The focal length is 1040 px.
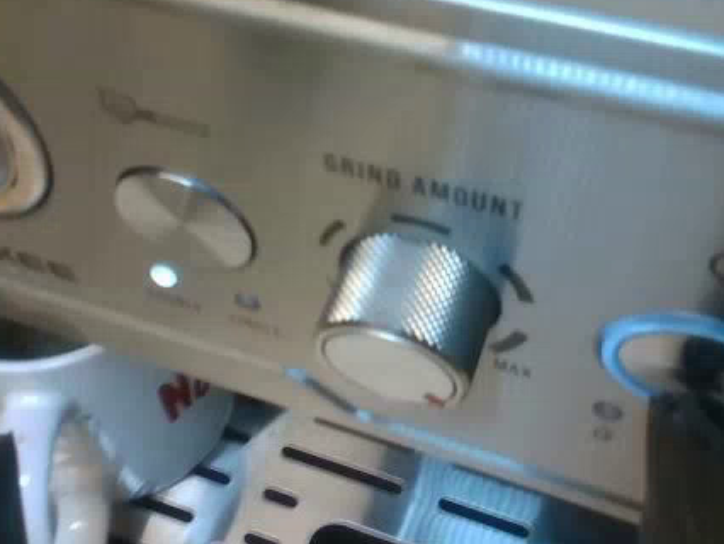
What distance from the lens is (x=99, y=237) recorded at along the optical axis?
0.139 metres

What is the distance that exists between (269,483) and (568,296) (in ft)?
0.802

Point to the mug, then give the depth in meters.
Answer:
(130, 420), 0.298 meters

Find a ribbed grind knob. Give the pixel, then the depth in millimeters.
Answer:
(408, 310), 112 millimeters

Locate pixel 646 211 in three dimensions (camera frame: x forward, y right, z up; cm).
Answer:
(10.0, 2.7, 0.6)

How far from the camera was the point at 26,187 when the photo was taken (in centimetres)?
13.3

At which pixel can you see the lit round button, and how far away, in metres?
(629,352), 0.116 metres

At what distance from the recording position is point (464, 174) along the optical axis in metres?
0.104

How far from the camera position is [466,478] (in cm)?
34.3

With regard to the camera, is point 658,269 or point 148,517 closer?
point 658,269

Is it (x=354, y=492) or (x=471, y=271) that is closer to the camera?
(x=471, y=271)

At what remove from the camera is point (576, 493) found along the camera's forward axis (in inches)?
5.71

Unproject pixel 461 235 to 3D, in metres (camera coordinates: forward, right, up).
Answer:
(0.112, 0.011, 0.004)

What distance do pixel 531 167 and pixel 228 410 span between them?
269 millimetres

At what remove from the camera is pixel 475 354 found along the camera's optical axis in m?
0.115

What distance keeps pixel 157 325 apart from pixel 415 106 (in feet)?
0.224

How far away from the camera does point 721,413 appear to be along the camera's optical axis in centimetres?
10.2

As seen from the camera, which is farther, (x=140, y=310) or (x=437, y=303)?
(x=140, y=310)

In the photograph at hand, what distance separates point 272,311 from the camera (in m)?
0.137
